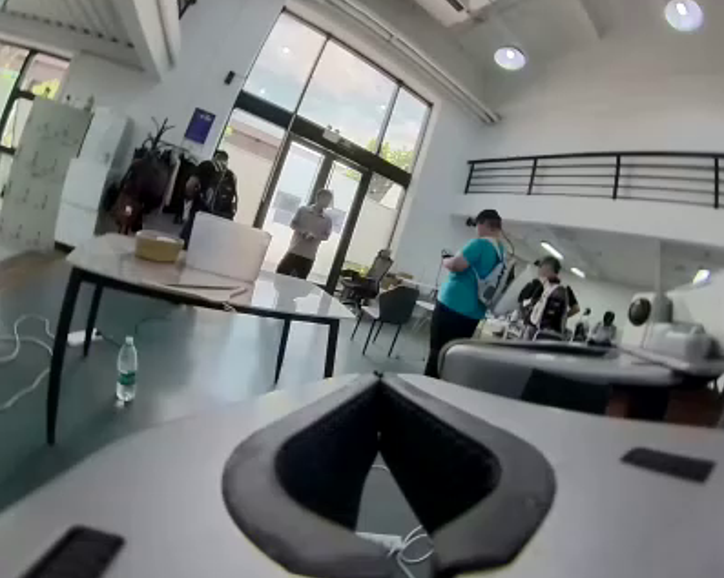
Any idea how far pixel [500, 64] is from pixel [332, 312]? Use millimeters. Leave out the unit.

5327

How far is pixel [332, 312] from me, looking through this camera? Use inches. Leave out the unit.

51

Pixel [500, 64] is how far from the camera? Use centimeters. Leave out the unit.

357

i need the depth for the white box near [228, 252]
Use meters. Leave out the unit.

1.17

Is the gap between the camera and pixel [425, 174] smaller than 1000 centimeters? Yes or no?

Yes.

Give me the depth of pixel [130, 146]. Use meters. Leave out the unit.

2.74

